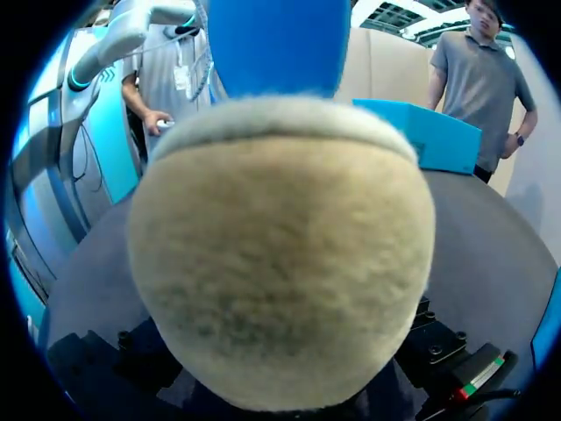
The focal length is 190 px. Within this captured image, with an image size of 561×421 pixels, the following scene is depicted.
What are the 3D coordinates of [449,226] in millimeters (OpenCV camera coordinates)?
(200, 14, 174)

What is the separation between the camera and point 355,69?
138.7 centimetres

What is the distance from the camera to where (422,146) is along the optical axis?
1.012ft

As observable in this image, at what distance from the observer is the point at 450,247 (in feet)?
0.481

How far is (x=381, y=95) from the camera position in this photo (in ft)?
4.966

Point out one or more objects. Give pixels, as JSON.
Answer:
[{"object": "blue insole", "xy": [276, 45]}]

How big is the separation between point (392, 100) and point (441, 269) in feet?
7.055

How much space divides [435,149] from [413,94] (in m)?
1.980

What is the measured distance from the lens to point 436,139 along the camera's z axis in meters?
0.294

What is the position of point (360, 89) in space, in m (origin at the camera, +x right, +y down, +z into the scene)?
(0.711, -1.330, 1.511)

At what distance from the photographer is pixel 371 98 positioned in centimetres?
156.0

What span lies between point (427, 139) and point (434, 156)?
0.168ft

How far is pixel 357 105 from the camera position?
1.713ft

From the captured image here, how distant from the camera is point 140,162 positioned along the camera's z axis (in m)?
1.781
